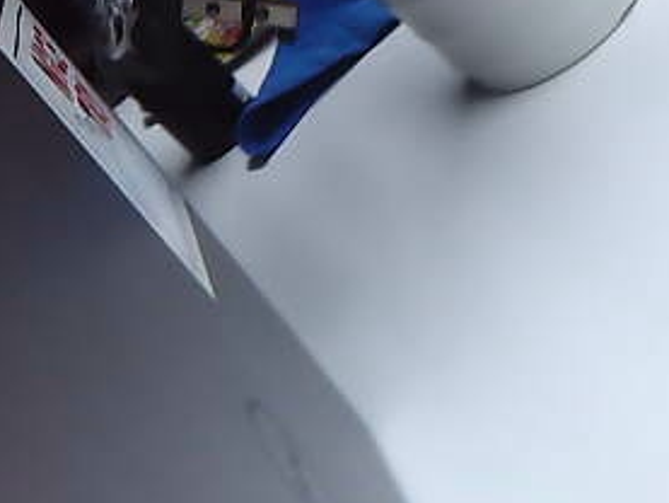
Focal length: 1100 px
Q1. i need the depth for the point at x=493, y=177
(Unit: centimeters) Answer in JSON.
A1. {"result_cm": 54.2}

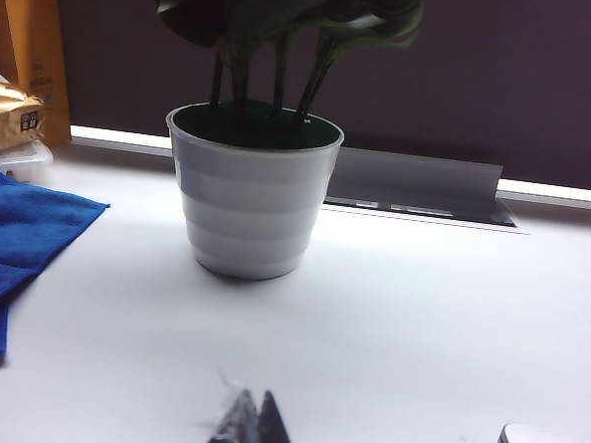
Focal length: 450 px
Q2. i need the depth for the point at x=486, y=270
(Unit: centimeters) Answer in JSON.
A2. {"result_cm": 48.2}

